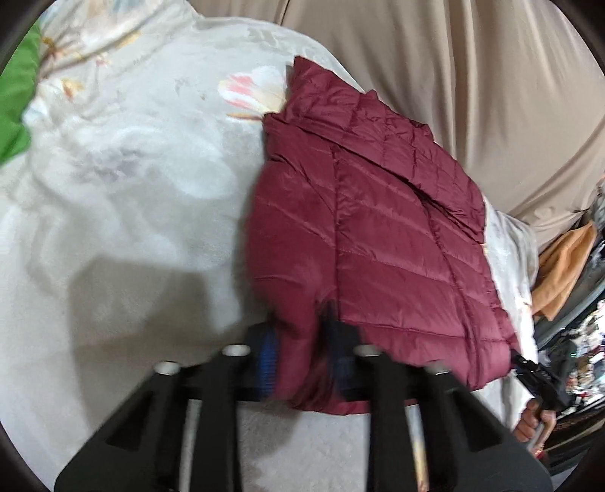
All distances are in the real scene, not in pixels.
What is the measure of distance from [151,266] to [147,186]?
0.067 metres

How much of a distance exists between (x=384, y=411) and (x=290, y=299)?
7.9 cm

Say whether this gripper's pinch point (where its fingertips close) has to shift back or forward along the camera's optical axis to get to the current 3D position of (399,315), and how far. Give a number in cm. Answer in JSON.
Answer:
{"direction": "forward", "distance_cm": 2.7}

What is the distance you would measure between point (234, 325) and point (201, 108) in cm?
24.8

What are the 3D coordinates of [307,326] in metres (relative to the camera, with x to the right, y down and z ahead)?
(0.002, 0.040, 0.114)

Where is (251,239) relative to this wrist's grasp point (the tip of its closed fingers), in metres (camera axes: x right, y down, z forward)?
(-0.033, -0.039, 0.016)

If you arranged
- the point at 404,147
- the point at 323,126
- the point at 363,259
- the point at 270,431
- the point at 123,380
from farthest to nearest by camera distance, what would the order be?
1. the point at 404,147
2. the point at 323,126
3. the point at 363,259
4. the point at 270,431
5. the point at 123,380

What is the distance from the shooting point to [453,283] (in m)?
0.233

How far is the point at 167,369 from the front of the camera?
0.062 metres

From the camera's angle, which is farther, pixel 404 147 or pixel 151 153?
pixel 404 147

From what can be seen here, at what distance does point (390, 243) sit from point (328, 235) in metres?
0.072

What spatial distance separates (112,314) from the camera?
3.53 inches

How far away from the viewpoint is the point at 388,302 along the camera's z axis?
159mm

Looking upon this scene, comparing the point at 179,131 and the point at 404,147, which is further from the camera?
the point at 404,147

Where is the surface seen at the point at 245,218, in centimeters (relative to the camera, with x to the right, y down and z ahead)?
(-4.3, -2.1, 17.0)

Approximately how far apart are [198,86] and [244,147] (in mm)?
147

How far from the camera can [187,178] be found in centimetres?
16.3

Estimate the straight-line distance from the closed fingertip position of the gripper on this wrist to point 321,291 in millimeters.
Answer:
14

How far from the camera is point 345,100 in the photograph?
0.312m

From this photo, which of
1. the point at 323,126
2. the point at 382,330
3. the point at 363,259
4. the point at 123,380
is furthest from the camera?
the point at 323,126

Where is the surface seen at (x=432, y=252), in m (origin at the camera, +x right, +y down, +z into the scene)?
(0.150, 0.006, 0.241)

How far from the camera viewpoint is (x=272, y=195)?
0.562 feet

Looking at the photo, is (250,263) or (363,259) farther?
(363,259)

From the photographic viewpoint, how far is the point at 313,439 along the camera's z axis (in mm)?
106

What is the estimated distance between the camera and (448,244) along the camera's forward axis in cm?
28.6

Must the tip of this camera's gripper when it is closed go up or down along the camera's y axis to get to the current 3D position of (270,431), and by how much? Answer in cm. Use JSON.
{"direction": "down", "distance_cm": 7.0}

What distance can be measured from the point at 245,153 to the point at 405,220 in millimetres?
187
